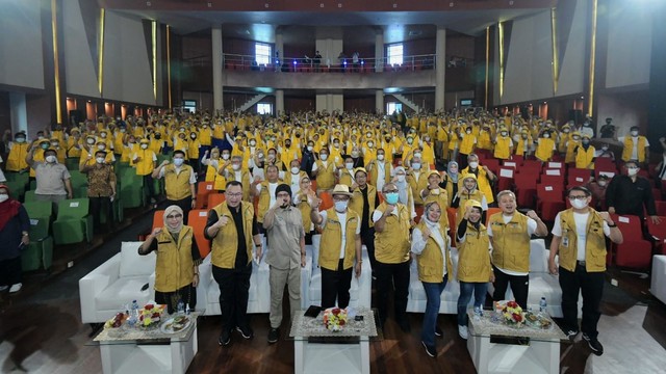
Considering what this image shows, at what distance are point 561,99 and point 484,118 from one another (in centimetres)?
399

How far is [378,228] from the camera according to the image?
4504 millimetres

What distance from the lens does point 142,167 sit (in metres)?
9.01

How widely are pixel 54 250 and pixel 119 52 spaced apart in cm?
1421

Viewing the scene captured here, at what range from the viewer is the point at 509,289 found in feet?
16.4

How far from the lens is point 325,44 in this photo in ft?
85.4

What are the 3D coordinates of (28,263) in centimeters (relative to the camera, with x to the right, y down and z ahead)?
(-427, 107, 620)

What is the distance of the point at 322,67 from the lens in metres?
25.5

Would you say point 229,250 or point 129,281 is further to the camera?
point 129,281

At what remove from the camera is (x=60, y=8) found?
565 inches

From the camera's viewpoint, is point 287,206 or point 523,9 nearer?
point 287,206

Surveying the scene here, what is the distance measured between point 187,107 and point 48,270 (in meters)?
20.9

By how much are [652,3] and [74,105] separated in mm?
17950

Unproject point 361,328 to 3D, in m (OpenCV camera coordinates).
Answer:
(0.25, 1.24, 3.85)

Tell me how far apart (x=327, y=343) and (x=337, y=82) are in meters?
21.7

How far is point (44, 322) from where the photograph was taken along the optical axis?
506 cm

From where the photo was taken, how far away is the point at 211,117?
55.5ft

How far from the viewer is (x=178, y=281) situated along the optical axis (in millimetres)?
4301

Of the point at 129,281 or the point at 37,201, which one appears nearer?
the point at 129,281

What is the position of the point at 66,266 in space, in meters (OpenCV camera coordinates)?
(-4.02, 1.20, 6.67)

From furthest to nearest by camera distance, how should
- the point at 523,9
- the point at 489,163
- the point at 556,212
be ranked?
the point at 523,9, the point at 489,163, the point at 556,212

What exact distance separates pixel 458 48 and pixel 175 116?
17641 millimetres

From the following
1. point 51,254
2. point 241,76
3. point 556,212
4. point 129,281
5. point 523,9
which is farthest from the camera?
point 241,76
